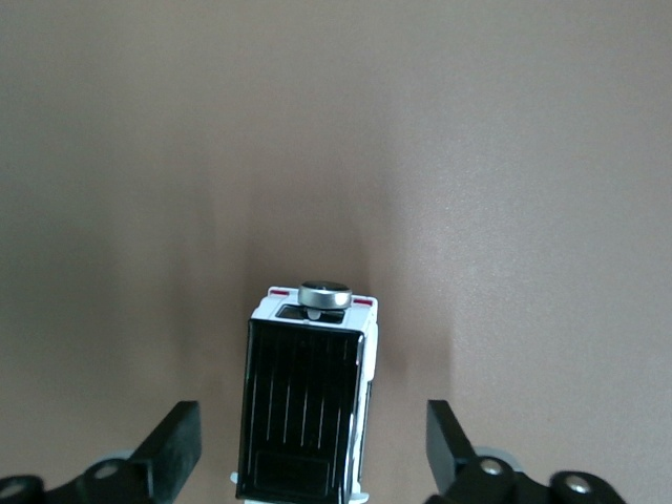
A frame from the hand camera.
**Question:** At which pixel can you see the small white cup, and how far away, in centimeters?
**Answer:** I can't answer that: there isn't a small white cup in the photo.

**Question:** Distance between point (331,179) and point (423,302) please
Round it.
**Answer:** ~7 cm

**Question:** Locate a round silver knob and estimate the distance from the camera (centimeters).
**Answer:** (324,294), 15 cm

